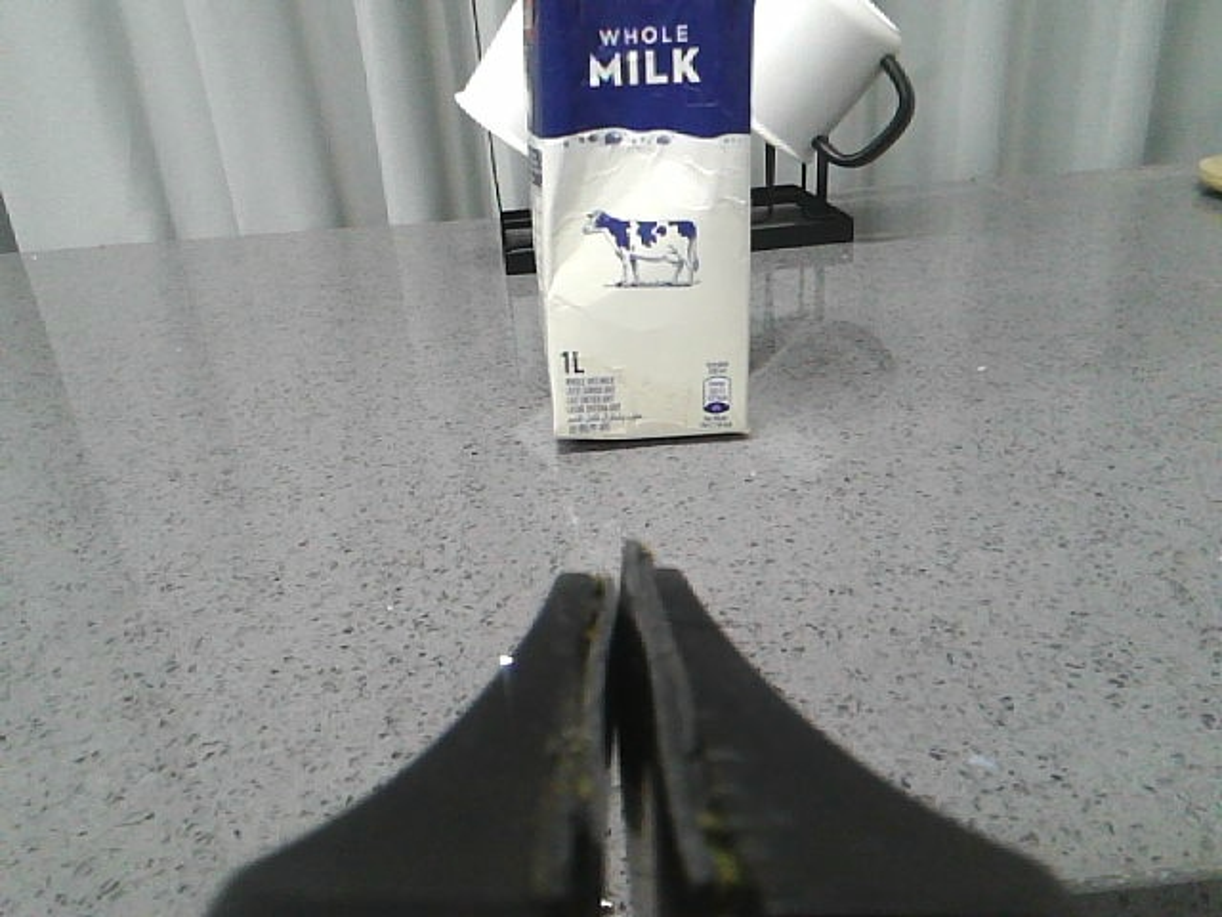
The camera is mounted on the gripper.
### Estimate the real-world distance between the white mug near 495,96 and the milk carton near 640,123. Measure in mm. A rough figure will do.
approximately 245 mm

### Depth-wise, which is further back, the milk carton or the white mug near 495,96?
the white mug

